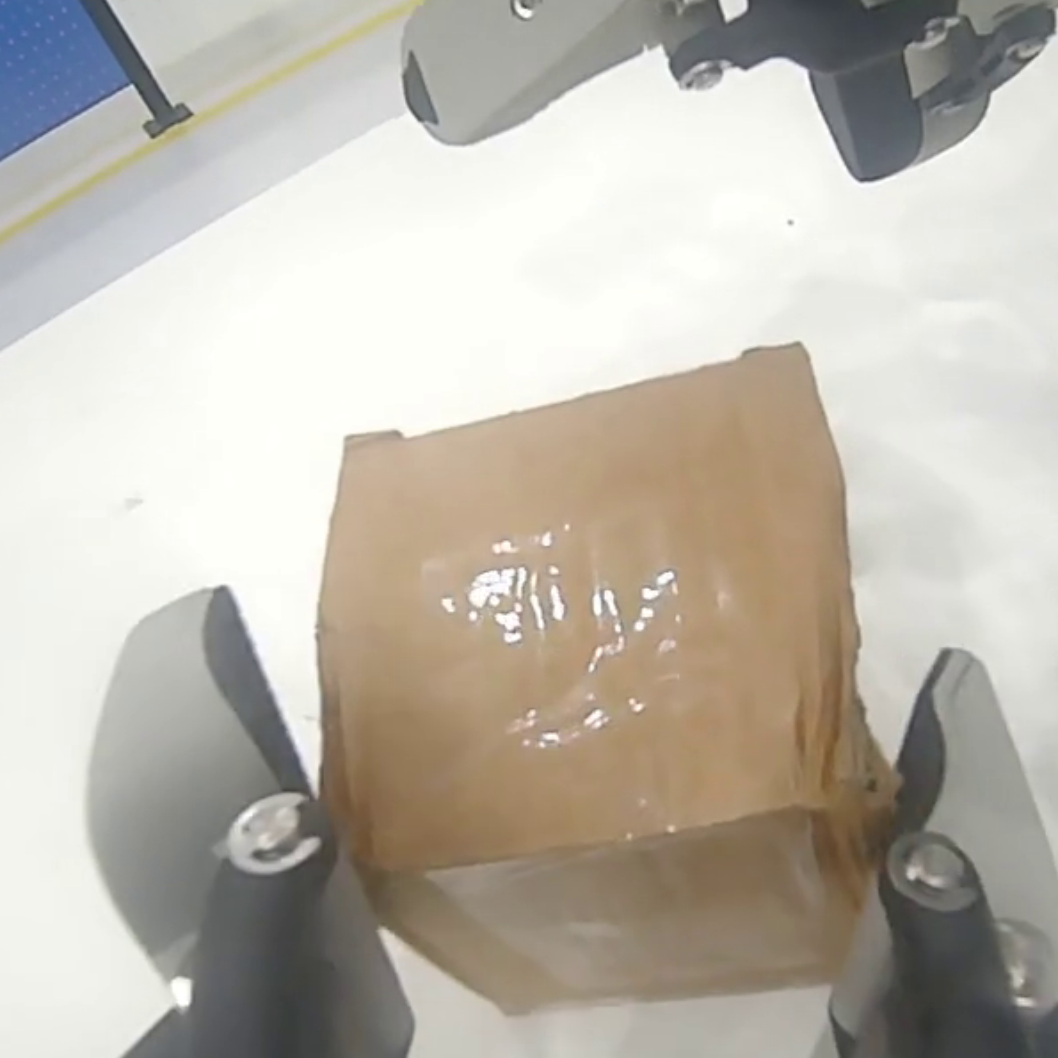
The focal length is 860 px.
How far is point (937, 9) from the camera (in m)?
0.120
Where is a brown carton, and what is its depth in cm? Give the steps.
Position in the image: (607, 767)
Edge pixels: (325, 745), (856, 654)
Apparent size = sqrt((856 - 325)^2 + (745 - 654)^2) = 539 px
Physical size ≈ 7.0 cm
Depth = focal length * physical size / apparent size = 860 * 7.0 / 539 = 11.2 cm
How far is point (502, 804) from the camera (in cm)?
10.4
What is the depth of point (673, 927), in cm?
12.6
